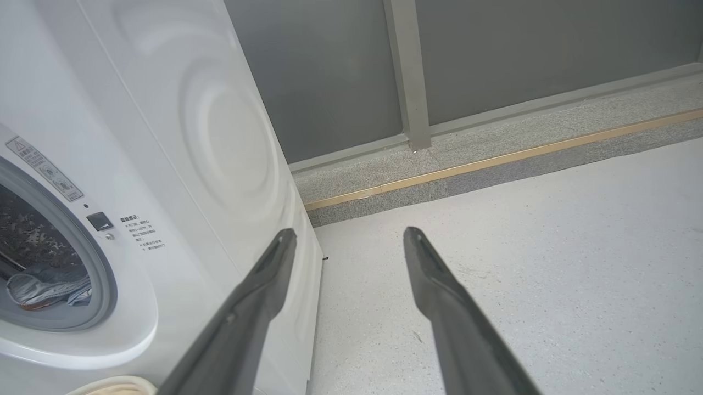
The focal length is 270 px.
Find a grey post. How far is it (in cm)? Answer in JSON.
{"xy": [413, 83], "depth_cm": 98.5}
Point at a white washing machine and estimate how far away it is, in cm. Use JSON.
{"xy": [140, 148], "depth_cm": 27.7}
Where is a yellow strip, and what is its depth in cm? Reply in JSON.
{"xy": [530, 154], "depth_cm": 94.4}
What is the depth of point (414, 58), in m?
0.948
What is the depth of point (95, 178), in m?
0.267
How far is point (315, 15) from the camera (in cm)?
93.9
